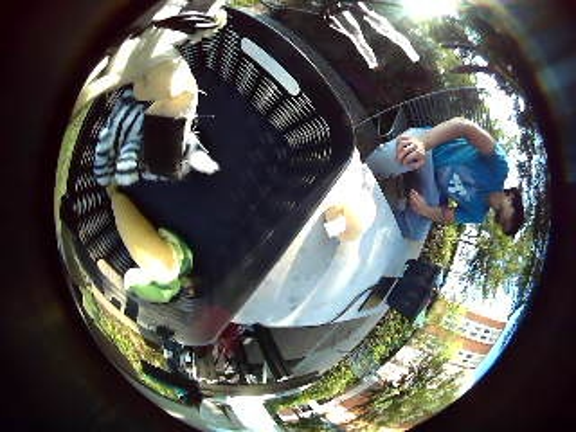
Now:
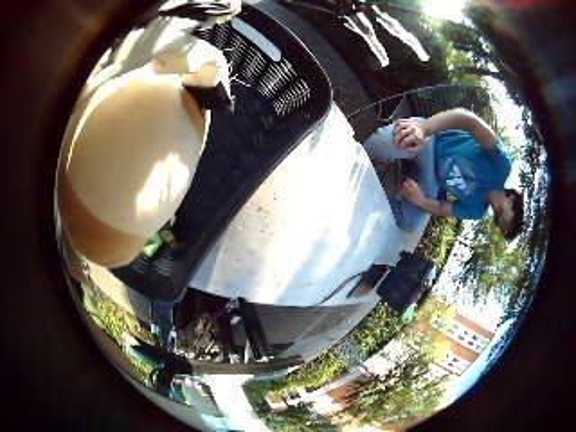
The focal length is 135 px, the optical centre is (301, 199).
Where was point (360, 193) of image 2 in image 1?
[368, 212]
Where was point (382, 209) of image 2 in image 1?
[389, 224]
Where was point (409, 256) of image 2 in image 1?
[415, 263]
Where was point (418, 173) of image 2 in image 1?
[420, 184]
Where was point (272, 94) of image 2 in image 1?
[286, 127]
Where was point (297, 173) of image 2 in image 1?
hidden
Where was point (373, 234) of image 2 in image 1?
[381, 249]
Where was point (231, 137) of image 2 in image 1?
[245, 172]
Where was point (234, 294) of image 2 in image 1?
[252, 321]
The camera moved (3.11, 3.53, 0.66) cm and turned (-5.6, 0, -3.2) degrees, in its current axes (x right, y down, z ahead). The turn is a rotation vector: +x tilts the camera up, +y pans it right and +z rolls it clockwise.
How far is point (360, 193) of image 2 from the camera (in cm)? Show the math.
Same point in image 1: (368, 212)
Lens distortion: small
Without the rotation = (368, 212) rotated by (5.6, 0, 3.2) degrees = (367, 202)
Disparity in y = 202 - 193 = 9 px, too small to triangulate
Estimated depth ~ 43.3 cm
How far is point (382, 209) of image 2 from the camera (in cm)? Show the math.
Same point in image 1: (389, 224)
Lens distortion: too large to triangulate
Estimated depth ~ 54.5 cm
